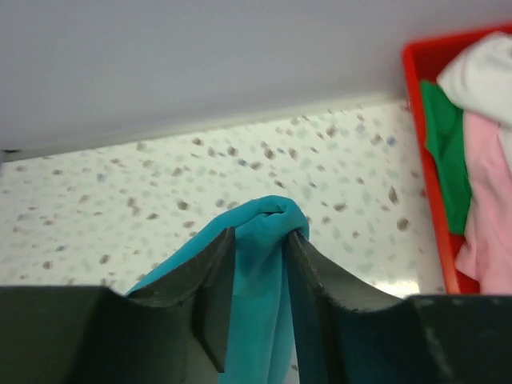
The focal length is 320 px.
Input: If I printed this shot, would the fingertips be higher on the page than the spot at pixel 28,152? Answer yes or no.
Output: No.
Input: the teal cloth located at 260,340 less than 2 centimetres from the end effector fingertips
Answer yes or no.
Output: No.
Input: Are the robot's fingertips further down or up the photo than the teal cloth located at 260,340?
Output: Up.
